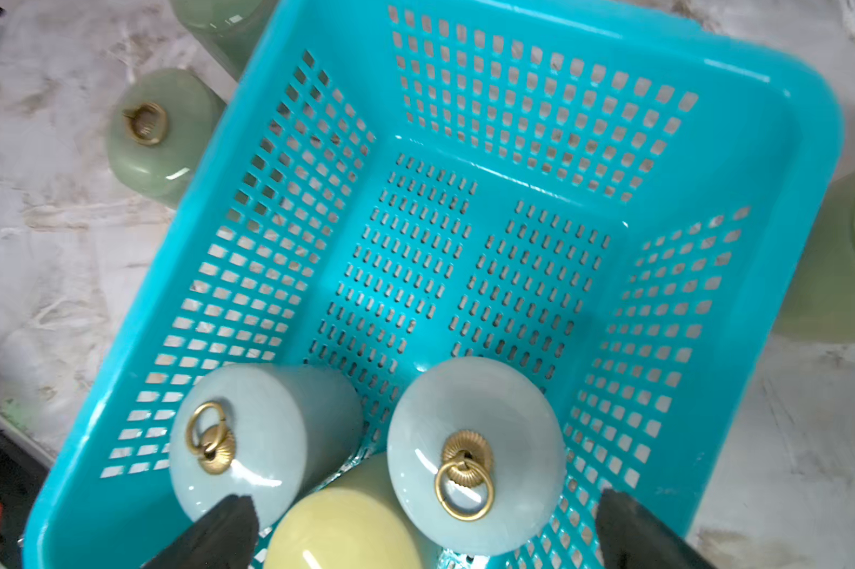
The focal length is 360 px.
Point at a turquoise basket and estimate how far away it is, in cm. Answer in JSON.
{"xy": [794, 151], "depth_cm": 13.9}
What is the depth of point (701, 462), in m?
0.131
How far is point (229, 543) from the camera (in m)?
0.085
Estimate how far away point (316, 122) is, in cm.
22.9
